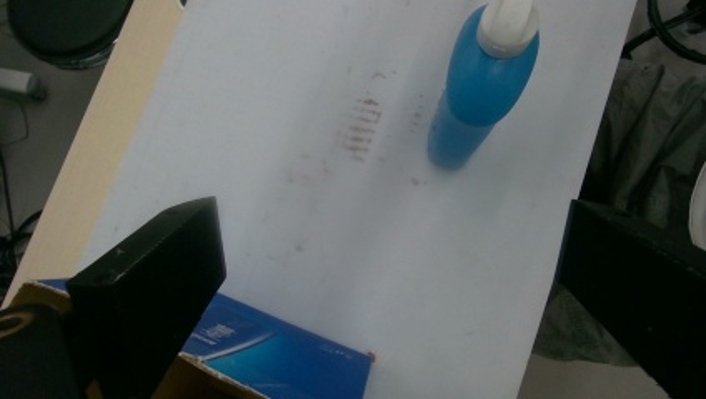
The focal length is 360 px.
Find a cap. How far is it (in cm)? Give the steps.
Location: (508, 27)
Edge pixels: (478, 29), (536, 29)
Apparent span = 536 - 478 = 58 px
Real span ≈ 3.2 cm
Distance from the camera = focal length * real span / apparent span = 360 * 3.2 / 58 = 19.9 cm
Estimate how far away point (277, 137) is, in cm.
41.6
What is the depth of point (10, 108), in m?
1.340
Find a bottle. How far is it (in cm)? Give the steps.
Location: (497, 49)
Edge pixels: (448, 71), (518, 94)
Apparent span = sqrt((518 - 448)^2 + (94 - 71)^2) = 74 px
Real span ≈ 4.7 cm
Distance from the camera = focal length * real span / apparent span = 360 * 4.7 / 74 = 22.9 cm
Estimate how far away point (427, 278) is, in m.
0.376
